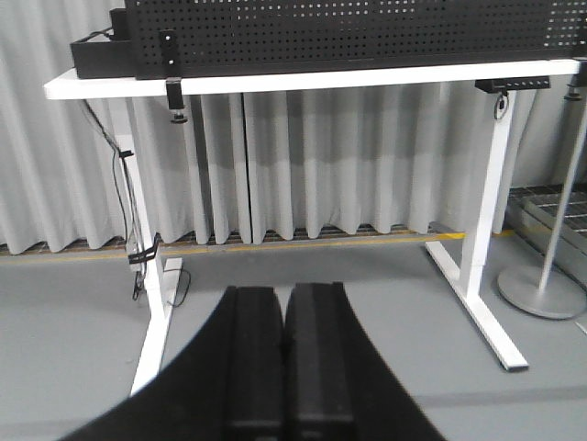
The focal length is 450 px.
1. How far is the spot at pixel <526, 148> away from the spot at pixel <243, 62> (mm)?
1543 mm
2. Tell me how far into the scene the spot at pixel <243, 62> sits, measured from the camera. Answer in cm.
93.9 cm
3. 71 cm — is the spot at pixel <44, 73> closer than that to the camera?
no
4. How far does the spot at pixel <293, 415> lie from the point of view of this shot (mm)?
76 mm
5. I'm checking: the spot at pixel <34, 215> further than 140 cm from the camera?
yes
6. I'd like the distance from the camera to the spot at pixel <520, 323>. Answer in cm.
145.5 cm
